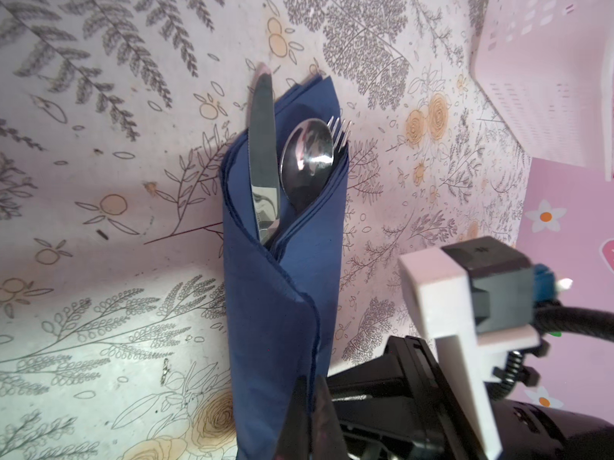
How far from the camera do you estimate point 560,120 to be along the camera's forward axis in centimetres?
27.3

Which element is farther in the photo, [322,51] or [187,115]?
[322,51]

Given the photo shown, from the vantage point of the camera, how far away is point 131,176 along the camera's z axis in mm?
109

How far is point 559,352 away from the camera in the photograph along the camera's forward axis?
517 mm

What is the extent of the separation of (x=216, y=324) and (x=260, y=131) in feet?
0.329

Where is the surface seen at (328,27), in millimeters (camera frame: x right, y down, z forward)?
(13, -113, 158)

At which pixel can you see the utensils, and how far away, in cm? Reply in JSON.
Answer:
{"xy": [299, 175], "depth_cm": 15.0}

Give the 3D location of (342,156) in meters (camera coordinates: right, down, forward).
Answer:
(0.023, -0.045, 0.173)

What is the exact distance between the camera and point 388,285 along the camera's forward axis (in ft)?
0.797

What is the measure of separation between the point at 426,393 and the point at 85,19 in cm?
21.5

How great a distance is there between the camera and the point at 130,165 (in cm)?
10.8

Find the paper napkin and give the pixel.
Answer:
(276, 318)

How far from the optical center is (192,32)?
0.116 metres

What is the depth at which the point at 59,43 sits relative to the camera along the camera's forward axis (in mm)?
92

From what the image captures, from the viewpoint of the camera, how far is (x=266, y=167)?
140 millimetres

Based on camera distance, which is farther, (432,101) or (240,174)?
(432,101)

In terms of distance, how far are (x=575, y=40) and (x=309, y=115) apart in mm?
210

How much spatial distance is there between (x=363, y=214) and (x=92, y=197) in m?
0.164

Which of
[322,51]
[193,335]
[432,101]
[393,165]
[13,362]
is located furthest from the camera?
[432,101]
